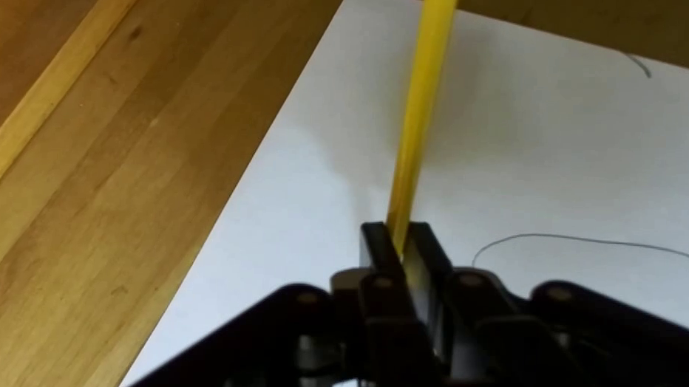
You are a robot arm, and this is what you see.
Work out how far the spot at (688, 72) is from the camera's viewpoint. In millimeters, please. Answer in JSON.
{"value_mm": 199}
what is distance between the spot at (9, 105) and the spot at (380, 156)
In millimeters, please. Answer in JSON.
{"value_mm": 204}
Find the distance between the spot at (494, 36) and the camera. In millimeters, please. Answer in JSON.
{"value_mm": 226}
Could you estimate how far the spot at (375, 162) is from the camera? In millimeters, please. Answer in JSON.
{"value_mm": 226}
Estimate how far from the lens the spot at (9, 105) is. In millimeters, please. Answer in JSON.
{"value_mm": 279}
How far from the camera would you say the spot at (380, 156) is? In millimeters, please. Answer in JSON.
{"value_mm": 226}
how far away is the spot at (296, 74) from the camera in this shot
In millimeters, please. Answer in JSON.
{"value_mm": 252}
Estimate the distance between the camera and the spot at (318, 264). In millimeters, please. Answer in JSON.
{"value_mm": 220}
